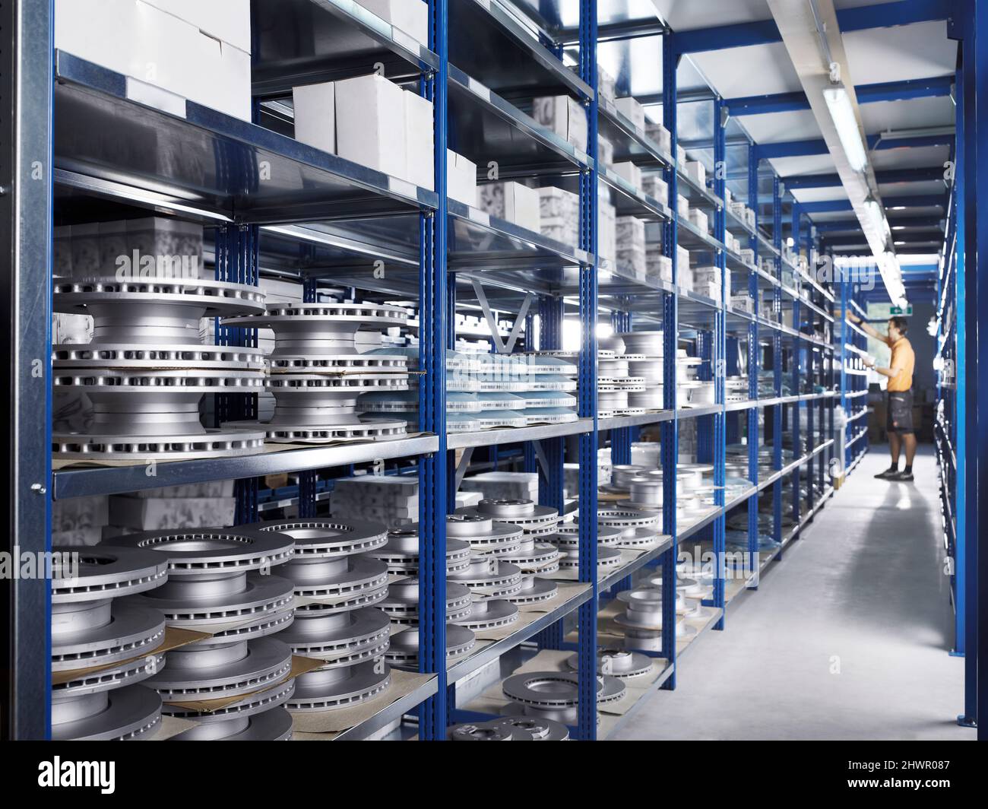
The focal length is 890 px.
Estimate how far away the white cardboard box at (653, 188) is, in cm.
472.3
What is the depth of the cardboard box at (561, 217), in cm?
346.3
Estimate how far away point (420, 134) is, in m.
2.338
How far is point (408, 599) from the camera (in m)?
2.799
